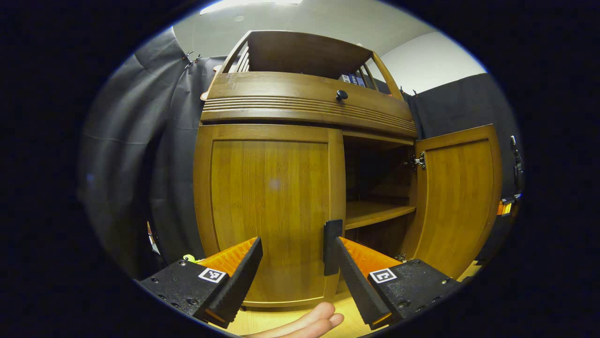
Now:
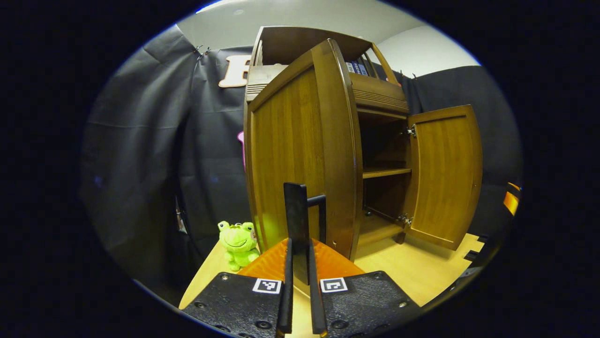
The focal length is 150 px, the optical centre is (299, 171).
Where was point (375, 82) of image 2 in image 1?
[377, 96]
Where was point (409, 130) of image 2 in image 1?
[417, 160]
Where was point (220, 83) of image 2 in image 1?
[202, 96]
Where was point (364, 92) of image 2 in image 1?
[365, 110]
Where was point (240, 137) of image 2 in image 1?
hidden
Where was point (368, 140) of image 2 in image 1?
[364, 168]
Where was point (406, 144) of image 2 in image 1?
[411, 177]
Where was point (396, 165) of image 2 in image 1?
[396, 202]
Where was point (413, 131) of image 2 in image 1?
[422, 160]
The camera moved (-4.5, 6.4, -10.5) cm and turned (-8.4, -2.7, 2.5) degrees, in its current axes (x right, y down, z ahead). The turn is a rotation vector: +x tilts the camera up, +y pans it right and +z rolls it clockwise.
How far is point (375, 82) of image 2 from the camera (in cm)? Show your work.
Match in image 1: (377, 96)
Lens distortion: too large to triangulate
Depth ≈ 37.0 cm
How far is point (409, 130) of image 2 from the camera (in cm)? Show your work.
Match in image 1: (417, 160)
Lens distortion: too large to triangulate
Depth ≈ 40.1 cm
